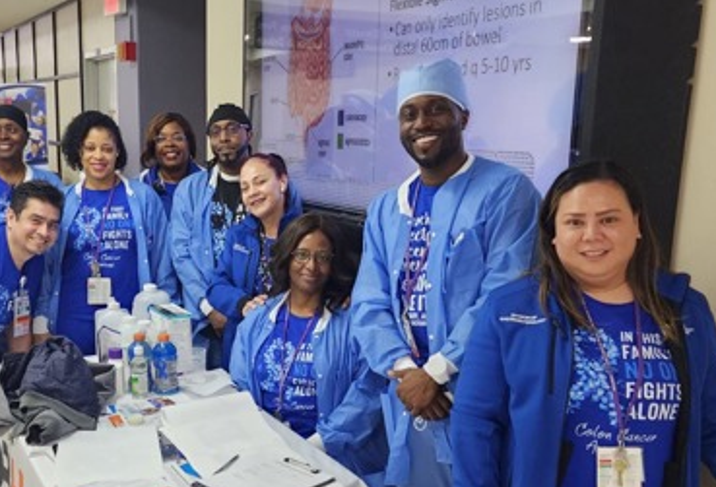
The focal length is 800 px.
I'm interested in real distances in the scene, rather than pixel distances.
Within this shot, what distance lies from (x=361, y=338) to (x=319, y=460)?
35cm

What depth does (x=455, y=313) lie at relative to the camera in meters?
1.98

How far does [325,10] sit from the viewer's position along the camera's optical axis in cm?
338

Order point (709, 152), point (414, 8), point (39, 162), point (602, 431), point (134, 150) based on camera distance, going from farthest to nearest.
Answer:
point (39, 162), point (134, 150), point (414, 8), point (709, 152), point (602, 431)

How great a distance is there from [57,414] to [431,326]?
936 millimetres

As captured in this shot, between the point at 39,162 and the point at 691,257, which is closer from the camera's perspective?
the point at 691,257

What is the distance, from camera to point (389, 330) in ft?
6.73

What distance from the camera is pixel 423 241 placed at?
6.85 feet

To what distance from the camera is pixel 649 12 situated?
2.02m

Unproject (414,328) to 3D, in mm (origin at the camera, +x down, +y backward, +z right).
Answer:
(221, -2082, 140)

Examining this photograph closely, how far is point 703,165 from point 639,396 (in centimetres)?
71

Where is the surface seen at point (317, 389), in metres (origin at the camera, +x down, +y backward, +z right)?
(0.42, -2.30, -0.12)

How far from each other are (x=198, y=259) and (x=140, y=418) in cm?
109

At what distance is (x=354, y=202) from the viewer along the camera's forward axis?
320 centimetres

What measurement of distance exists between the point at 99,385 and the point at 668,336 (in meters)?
1.40

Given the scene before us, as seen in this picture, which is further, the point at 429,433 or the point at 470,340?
the point at 429,433

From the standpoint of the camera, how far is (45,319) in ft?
8.64

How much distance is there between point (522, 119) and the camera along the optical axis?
2.37 meters

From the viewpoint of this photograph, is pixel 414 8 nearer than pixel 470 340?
No

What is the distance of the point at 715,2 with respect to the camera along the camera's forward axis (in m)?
1.97

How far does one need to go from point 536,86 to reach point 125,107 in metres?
4.49

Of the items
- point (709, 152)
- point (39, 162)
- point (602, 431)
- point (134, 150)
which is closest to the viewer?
point (602, 431)

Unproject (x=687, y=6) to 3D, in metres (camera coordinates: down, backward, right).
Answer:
(-0.54, -2.00, 0.75)
